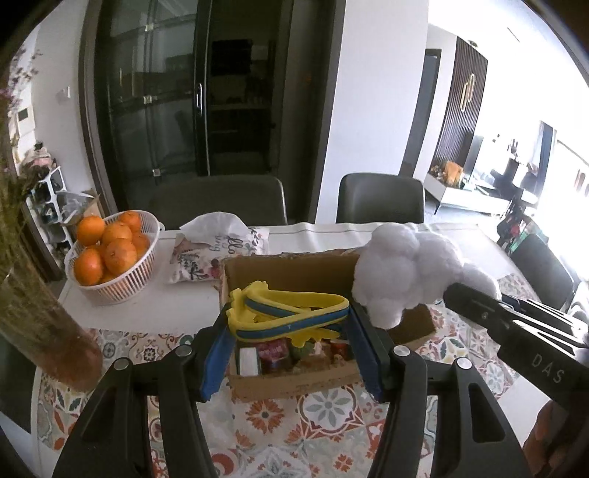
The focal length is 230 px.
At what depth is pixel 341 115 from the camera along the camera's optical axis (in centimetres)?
114.2

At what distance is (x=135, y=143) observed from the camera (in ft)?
3.567

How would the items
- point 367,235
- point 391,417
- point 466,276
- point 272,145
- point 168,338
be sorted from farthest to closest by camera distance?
1. point 272,145
2. point 367,235
3. point 168,338
4. point 466,276
5. point 391,417

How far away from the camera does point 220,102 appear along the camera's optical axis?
2591mm

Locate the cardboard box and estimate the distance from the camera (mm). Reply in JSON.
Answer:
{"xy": [287, 382], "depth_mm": 198}

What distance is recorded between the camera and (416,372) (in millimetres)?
61

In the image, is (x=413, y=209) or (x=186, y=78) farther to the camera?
(x=186, y=78)

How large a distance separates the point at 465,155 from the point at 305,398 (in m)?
3.389

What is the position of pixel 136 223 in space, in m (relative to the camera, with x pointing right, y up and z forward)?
(-0.367, 0.064, 0.441)

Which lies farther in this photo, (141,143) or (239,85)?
(239,85)

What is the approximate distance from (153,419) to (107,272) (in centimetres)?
27.2

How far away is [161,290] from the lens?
1.302 ft

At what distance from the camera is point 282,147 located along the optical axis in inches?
57.65

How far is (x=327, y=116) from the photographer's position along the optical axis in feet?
3.732

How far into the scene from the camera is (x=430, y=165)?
2320 mm

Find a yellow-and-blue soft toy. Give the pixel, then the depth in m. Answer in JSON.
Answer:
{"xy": [291, 311], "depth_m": 0.102}

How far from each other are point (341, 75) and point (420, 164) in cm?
208.4

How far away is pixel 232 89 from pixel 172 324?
10.778 feet

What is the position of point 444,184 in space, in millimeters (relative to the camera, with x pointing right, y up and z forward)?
(1767, 769, 2116)
